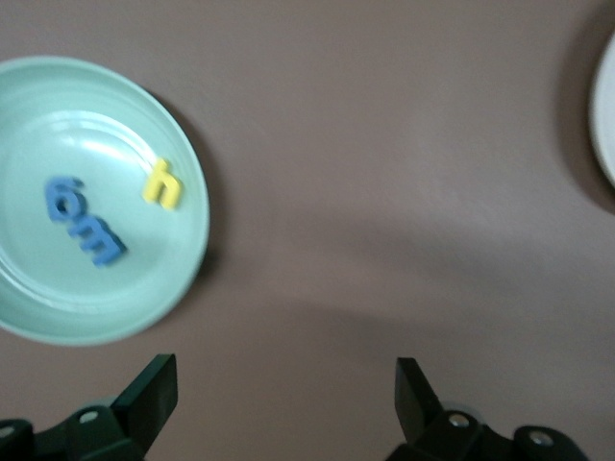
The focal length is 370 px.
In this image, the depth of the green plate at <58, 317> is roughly 281 millimetres.
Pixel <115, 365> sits 304 millimetres from the camera.
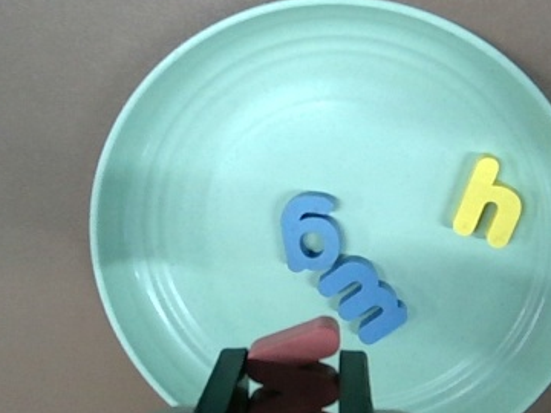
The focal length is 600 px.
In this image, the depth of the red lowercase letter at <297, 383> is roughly 148 millimetres.
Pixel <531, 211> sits 229 millimetres from the camera.
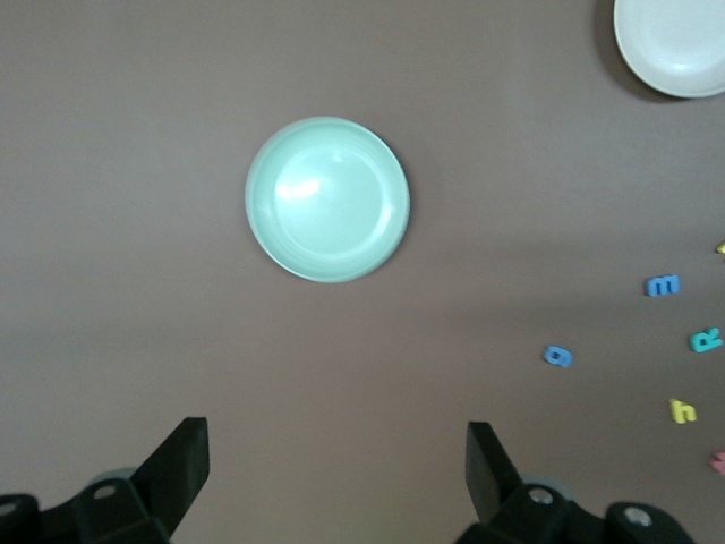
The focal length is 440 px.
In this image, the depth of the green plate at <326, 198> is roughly 566 millimetres.
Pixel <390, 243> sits 553 millimetres from the camera.
